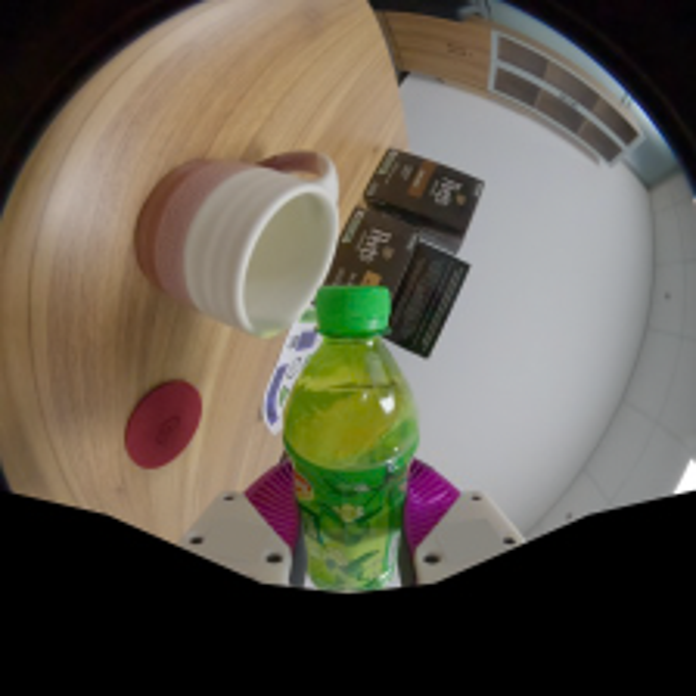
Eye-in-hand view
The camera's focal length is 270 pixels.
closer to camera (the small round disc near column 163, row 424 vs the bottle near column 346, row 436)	bottle
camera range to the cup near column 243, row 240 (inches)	3
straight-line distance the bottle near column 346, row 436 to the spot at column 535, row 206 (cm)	172
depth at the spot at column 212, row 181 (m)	0.09
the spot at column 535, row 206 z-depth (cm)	112
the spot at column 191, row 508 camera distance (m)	0.26
